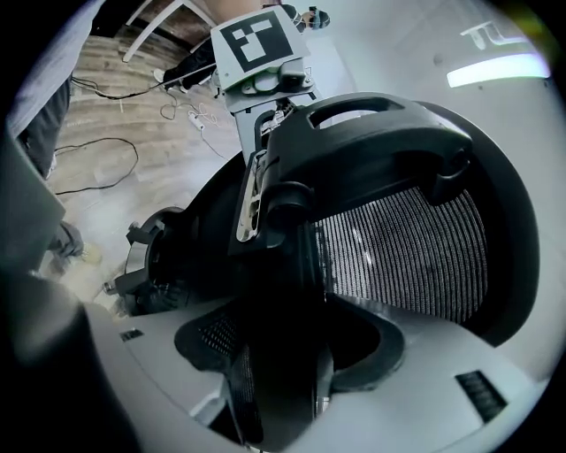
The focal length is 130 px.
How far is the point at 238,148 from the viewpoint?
2.422m

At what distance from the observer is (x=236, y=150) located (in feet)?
7.746
